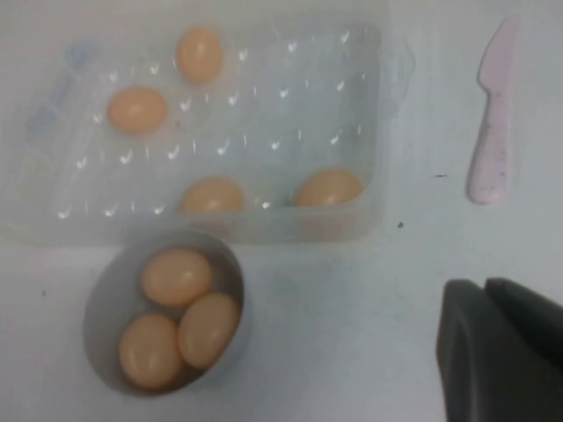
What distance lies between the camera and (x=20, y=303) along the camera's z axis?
467 mm

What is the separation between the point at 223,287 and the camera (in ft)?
1.272

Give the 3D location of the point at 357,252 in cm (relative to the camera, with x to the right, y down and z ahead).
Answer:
(5.9, 2.6, 37.9)

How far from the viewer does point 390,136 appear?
41.5cm

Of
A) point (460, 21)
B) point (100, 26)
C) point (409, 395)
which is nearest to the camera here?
point (409, 395)

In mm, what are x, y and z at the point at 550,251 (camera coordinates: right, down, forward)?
(171, 21, 333)

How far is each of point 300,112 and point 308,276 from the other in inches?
5.97

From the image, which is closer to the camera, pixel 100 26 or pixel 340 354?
pixel 340 354

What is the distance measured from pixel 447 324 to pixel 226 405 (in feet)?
0.919

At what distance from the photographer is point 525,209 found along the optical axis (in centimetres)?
35.0

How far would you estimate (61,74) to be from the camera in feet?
1.888

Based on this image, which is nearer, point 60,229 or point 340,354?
point 340,354

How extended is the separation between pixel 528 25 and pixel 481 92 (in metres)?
0.071

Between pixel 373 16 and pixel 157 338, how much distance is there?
33.4 cm

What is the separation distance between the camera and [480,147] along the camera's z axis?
15.03 inches

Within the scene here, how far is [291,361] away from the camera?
1.181ft

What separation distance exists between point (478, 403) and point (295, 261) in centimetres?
32.4

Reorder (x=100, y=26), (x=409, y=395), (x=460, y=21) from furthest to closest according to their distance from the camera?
(x=100, y=26), (x=460, y=21), (x=409, y=395)

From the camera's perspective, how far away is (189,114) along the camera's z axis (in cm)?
50.2

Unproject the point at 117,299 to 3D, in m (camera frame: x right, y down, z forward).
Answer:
(-0.114, 0.060, 0.388)

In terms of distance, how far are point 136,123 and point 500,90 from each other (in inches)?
12.28

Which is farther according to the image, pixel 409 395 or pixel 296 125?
pixel 296 125

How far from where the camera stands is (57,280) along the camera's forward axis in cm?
46.4
